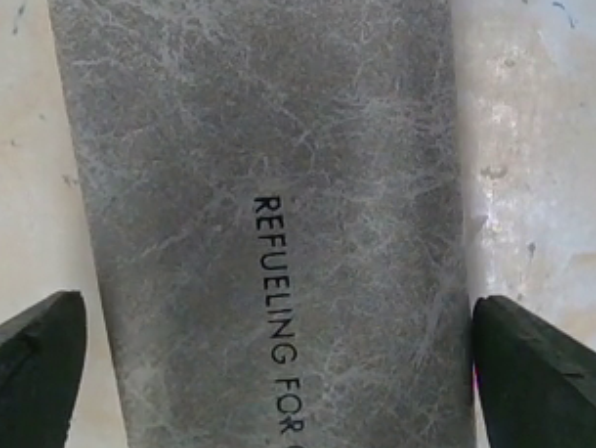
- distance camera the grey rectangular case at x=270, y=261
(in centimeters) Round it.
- 13 centimetres.
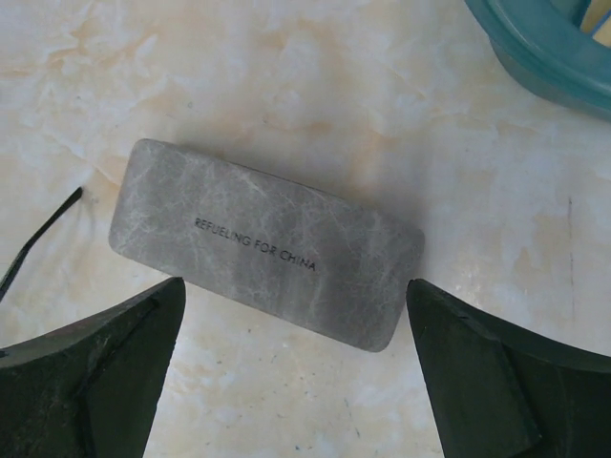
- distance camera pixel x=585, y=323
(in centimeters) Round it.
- 19 centimetres.
